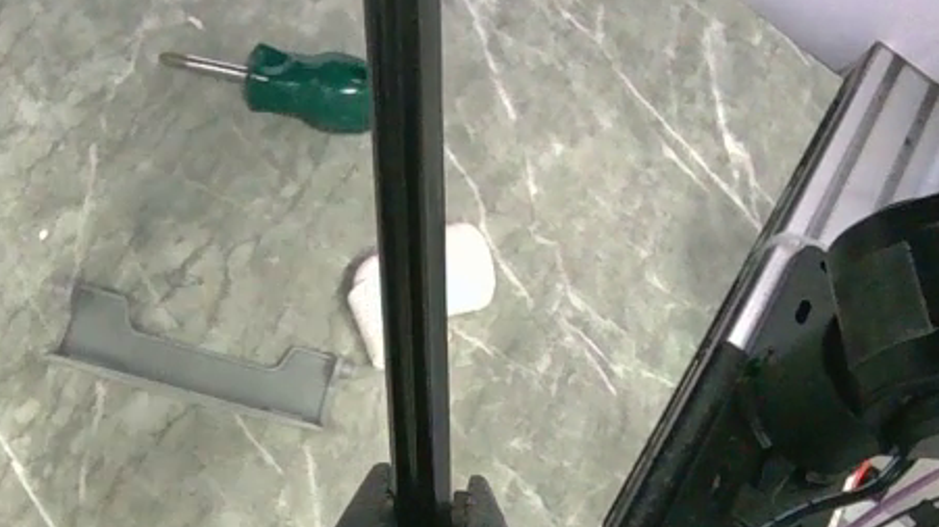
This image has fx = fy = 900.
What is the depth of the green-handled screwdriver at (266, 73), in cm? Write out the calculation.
Actual span ≈ 2.8 cm
Endpoints: (262, 112), (269, 46)
Apparent span = √((269 − 262)² + (112 − 46)²) = 66 px
Depth = focal length × actual span ÷ apparent span = 900 × 2.8 ÷ 66 = 38.2 cm
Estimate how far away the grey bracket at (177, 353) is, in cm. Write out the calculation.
Actual span ≈ 10.2 cm
Endpoints: (67, 322), (327, 396)
Apparent span = √((327 − 67)² + (396 − 322)²) = 270 px
Depth = focal length × actual span ÷ apparent span = 900 × 10.2 ÷ 270 = 34.0 cm
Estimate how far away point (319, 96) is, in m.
0.390
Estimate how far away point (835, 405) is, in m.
0.359
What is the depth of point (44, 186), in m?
0.358
